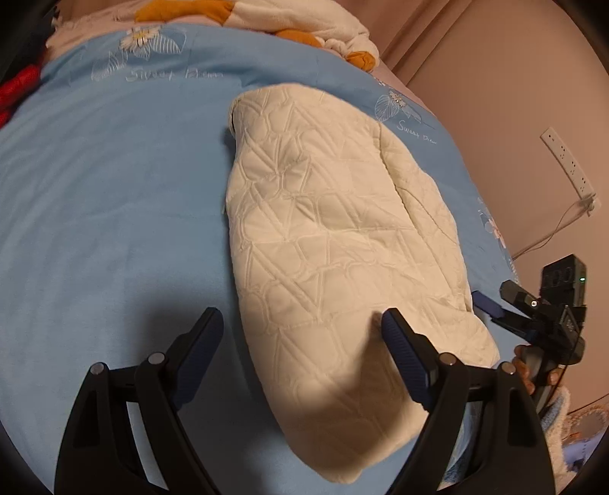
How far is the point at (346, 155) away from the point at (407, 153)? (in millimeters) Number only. 74
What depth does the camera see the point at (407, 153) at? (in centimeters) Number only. 19.7
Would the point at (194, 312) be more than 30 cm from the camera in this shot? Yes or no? No
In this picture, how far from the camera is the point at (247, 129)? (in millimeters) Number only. 178
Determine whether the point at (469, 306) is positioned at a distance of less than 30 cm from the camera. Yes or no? Yes
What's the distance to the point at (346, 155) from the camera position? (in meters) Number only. 0.170
